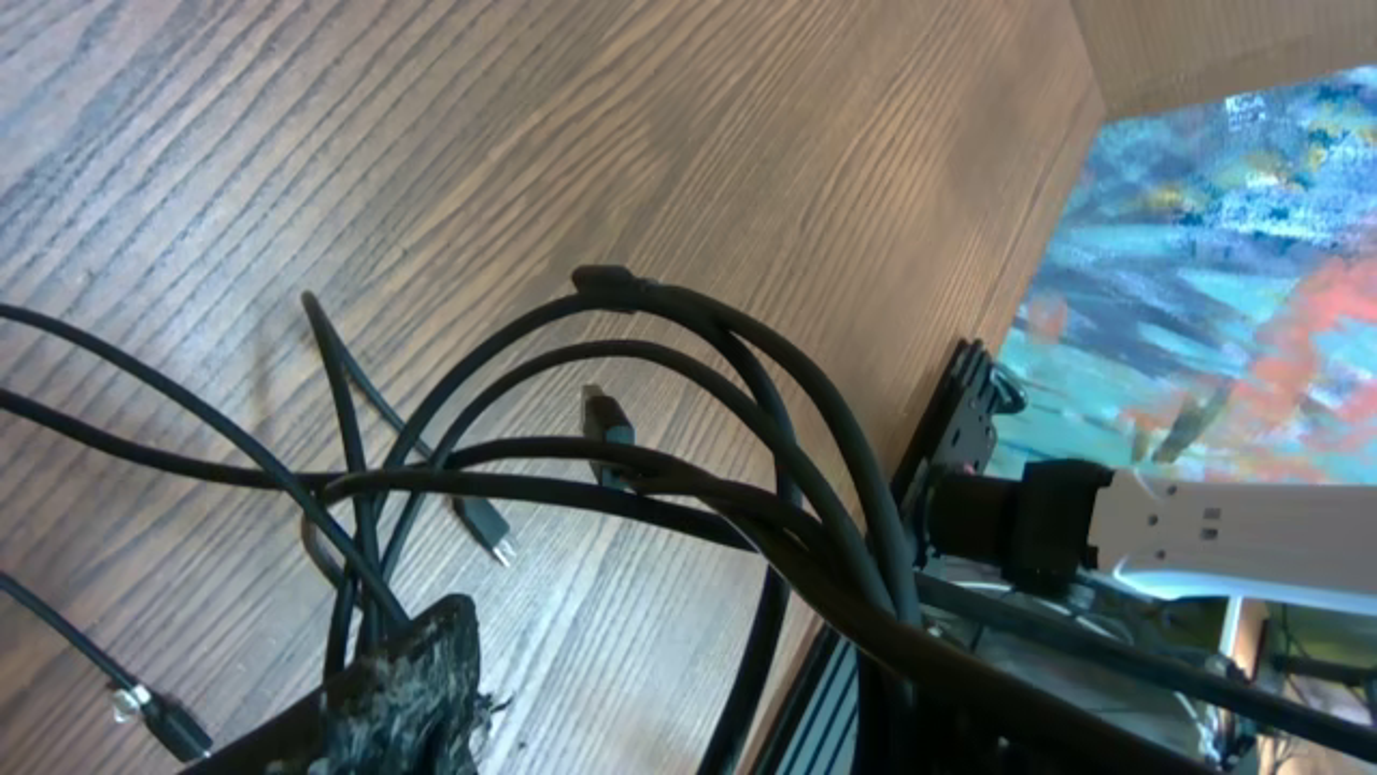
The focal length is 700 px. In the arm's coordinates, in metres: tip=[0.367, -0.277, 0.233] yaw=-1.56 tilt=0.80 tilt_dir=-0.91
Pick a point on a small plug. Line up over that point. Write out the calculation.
Small plug: at (476, 515)
Going straight down, the gripper lands at: (312, 465)
Error right in the image ≈ 0.068 m
Error up in the image ≈ -0.027 m
Image right, in the arm's axes = (cos(yaw), sin(yaw)) = (cos(-1.56), sin(-1.56)) = (0.011, -1.000)
Image up, in the arm's axes = (-sin(yaw), cos(yaw)) = (1.000, 0.011)
Move = error right * image right + error up * image up = 0.068 * (0.011, -1.000) + (-0.027) * (1.000, 0.011) = (-0.026, -0.068) m
New position = tip + move = (0.367, -0.277) + (-0.026, -0.068) = (0.341, -0.345) m
Distance to move = sqrt((-0.026)^2 + (-0.068)^2) = 0.073 m
Lined up before the move (within 0.02 m)? 0.073 >= 0.02, so no
